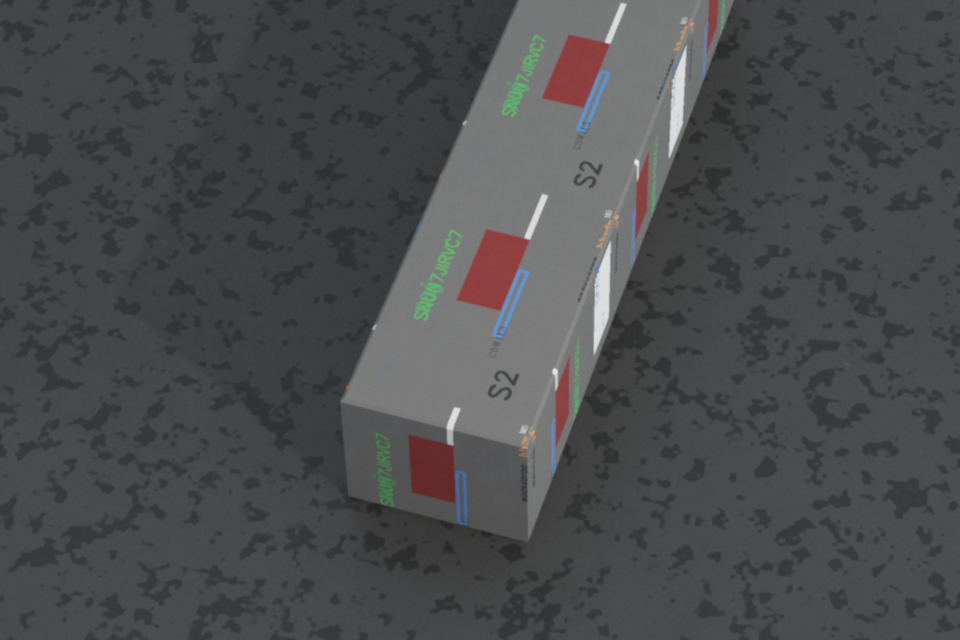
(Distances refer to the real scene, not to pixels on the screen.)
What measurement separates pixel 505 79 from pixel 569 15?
0.088 ft

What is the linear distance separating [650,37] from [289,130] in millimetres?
99

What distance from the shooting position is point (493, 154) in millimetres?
731

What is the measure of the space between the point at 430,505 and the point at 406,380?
3.5 centimetres

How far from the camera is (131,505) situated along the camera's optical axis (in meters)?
0.715

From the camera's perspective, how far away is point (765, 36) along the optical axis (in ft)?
2.646

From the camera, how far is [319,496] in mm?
716

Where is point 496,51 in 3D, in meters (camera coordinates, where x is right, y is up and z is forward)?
(0.004, 0.066, 0.753)

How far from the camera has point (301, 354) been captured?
0.743 meters

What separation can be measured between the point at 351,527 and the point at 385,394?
0.132ft

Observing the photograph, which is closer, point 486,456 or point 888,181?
point 486,456

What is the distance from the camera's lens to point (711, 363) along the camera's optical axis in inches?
29.09

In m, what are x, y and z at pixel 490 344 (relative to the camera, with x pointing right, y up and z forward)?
(0.002, -0.006, 0.695)

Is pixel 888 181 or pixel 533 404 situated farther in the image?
pixel 888 181

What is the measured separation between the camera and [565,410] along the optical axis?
0.713m

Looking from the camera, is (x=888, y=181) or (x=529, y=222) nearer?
(x=529, y=222)

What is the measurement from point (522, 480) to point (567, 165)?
8.4 cm

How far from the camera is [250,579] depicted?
702mm

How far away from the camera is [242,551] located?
2.319 ft

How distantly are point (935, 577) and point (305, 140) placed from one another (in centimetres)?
20.2

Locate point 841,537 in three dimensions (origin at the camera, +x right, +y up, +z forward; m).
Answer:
(0.083, -0.050, 0.706)
